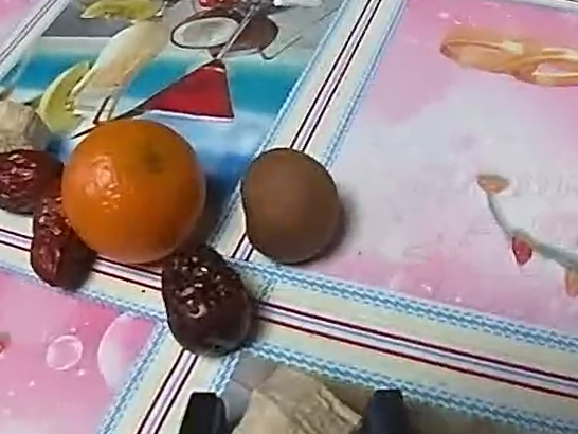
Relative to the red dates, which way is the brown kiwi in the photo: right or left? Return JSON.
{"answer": "right"}
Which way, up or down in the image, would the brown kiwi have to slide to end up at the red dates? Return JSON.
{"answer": "down"}
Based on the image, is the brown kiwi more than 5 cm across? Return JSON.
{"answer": false}
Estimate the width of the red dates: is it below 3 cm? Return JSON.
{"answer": true}
